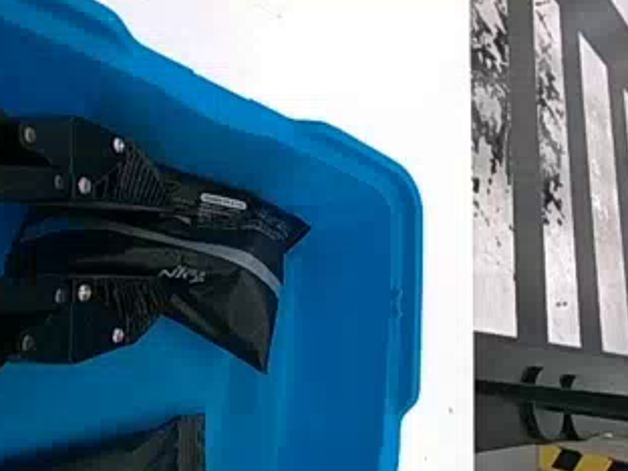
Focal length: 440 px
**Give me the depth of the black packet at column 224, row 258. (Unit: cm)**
18.0 cm

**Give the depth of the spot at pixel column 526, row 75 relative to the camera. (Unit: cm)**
229.8 cm

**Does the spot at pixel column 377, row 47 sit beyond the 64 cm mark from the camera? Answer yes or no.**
no

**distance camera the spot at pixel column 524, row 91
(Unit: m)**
2.253 m

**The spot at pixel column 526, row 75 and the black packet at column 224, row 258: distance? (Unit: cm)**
255.8 cm

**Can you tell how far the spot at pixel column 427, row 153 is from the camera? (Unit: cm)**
35.2 cm

